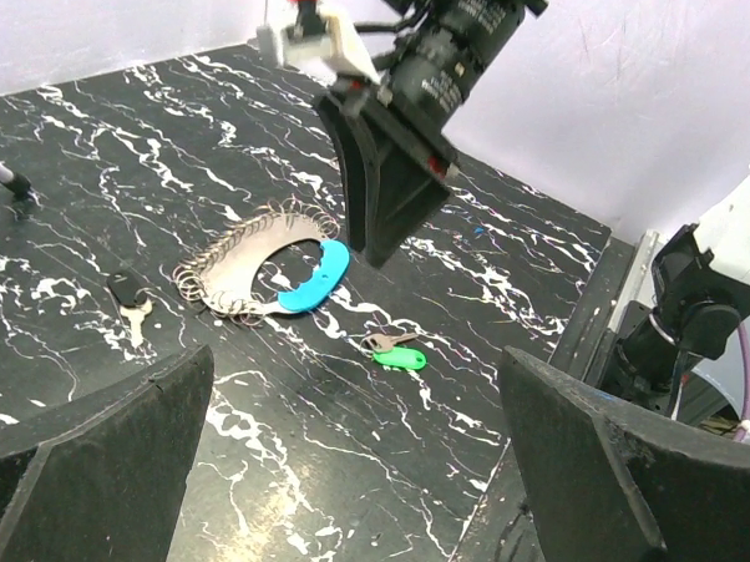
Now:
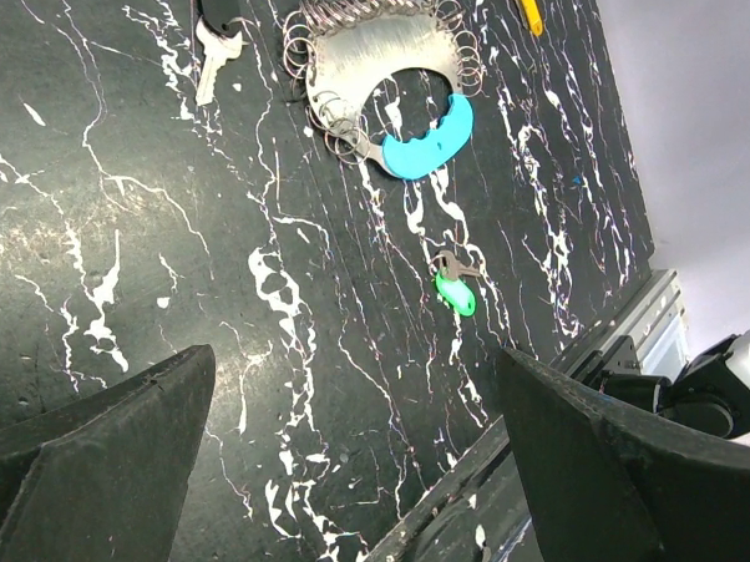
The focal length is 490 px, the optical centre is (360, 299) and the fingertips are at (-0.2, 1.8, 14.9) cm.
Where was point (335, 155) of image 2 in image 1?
[243, 324]
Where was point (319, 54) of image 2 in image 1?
[205, 279]
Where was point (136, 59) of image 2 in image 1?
[89, 346]
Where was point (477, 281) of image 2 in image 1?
[418, 340]
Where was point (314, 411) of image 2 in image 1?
[306, 496]
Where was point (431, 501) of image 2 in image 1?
[480, 529]
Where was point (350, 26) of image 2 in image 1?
[219, 254]
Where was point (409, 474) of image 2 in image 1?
[435, 513]
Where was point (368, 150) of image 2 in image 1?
[267, 309]
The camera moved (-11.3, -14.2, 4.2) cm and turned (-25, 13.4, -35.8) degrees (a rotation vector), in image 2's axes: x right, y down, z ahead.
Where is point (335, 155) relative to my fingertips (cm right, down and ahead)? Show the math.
Match in image 1: (243, 324)
Lens distortion: small
Without the rotation = (243, 324) rotated by (25, -13.4, 35.8) degrees = (181, -28)
Parallax in y = -28 - 155 = -183 px
Pixels from centre = -28 - 299 = -327 px
Depth = (focal length * move down - pixels from centre * move ahead) / parallax = (490 * (-14.2) - (-327) * 4.2) / (-183) = (-6958 - (-1373.4)) / (-183) = -5584.6 / (-183) = 30.5 cm
Right of the camera = (x - centre x) * depth / focal length = (335 - 360) * 30.5 / 490 = -1.6 cm
Down from the camera = (y - centre y) * depth / focal length = (155 - 299) * 30.5 / 490 = -9.0 cm
Offset = (right, down, depth) - fingertips = (-1.6, -9.0, 30.5) - (-0.2, 1.8, 14.9) = (-1.4, -10.8, 15.6) cm
Between the fingers? no
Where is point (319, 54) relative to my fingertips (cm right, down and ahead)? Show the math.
Match in image 1: (205, 279)
Lens distortion: small
Without the rotation = (205, 279) rotated by (25, -13.4, 35.8) degrees = (164, -120)
Parallax in y = -120 - 54 = -174 px
Pixels from centre = -120 - 299 = -419 px
Depth = (focal length * move down - pixels from centre * move ahead) / parallax = (490 * (-14.2) - (-419) * 4.2) / (-174) = (-6958 - (-1759.8)) / (-174) = -5198.2 / (-174) = 29.9 cm
Right of the camera: about -2.5 cm
Down from the camera: about -15.1 cm
Offset = (right, down, depth) - fingertips = (-2.5, -15.1, 29.9) - (-0.2, 1.8, 14.9) = (-2.3, -16.9, 15.0) cm
Between the fingers? no
